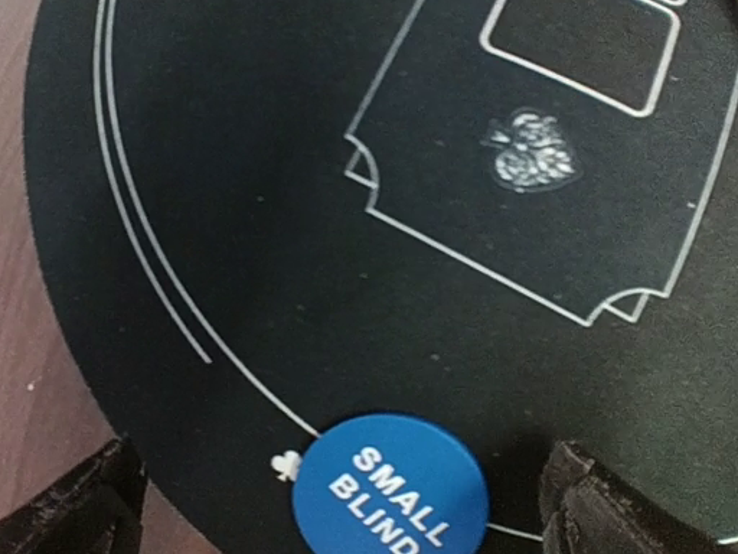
With the gripper as reference, the blue disc seen at (389, 491) sits to the right.
